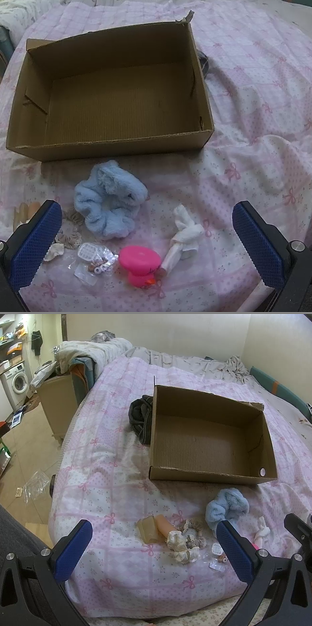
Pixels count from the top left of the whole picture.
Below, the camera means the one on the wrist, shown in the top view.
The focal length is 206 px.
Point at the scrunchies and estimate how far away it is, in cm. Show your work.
Location: (109, 207)
Opposite edges: (86, 180), (135, 223)
Span in pixels = √((135 − 86)² + (223 − 180)²) = 65 px
Actual span ≈ 7.8 cm
Distance = focal length × actual span / span in pixels = 206 × 7.8 / 65 = 24.7 cm
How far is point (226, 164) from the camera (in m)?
0.262
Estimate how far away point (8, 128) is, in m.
0.248
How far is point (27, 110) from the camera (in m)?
0.293
